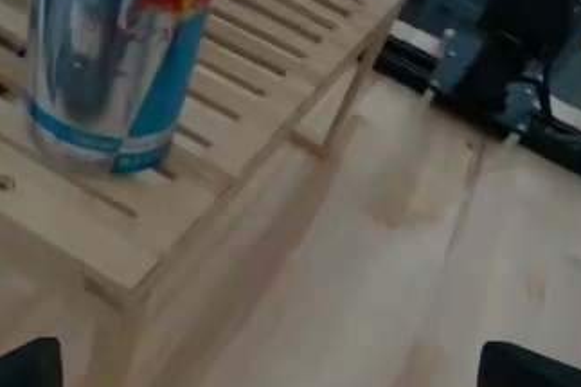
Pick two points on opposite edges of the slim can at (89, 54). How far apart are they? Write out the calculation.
Actual size ≈ 5.0 cm
Endpoints: (29, 52), (194, 59)
Size in pixels = √((194 − 29)² + (59 − 52)²) = 165 px
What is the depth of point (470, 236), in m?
0.53
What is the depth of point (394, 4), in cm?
39.6
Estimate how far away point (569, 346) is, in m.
0.47
